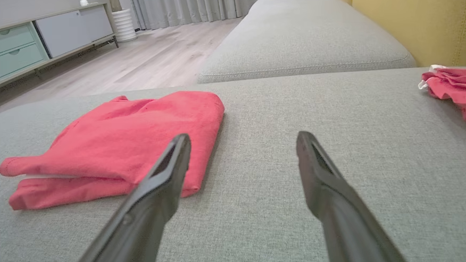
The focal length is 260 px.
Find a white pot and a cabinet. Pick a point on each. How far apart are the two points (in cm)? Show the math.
White pot: pixel (123, 25), depth: about 317.8 cm
Cabinet: pixel (69, 27), depth: about 235.4 cm
Offset in the image plane: about 34.3 cm
Depth offset = 317.8 - 235.4 = 82.4 cm
Straight-line distance = sqrt(offset in the image plane^2 + depth offset^2) = sqrt(34.3^2 + 82.4^2) = 89.3 cm
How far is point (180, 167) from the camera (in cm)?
9.1
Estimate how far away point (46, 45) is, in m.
2.13
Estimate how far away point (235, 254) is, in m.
0.19
